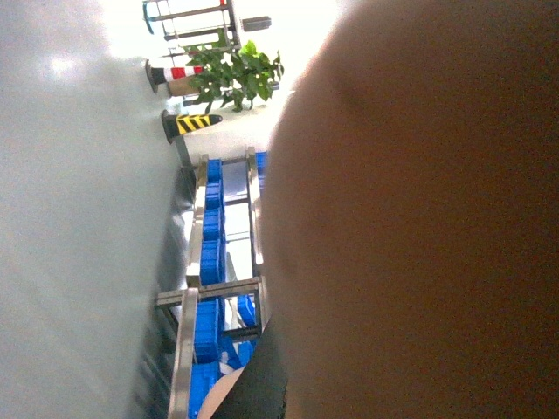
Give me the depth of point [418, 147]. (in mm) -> approx. 52 millimetres
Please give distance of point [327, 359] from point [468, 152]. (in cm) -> approx. 4.4 centimetres
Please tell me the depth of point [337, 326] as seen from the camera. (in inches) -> approx. 2.5 inches
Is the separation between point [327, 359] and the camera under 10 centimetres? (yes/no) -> yes
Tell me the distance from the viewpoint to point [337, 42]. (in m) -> approx. 0.067 metres
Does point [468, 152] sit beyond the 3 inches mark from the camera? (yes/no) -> no
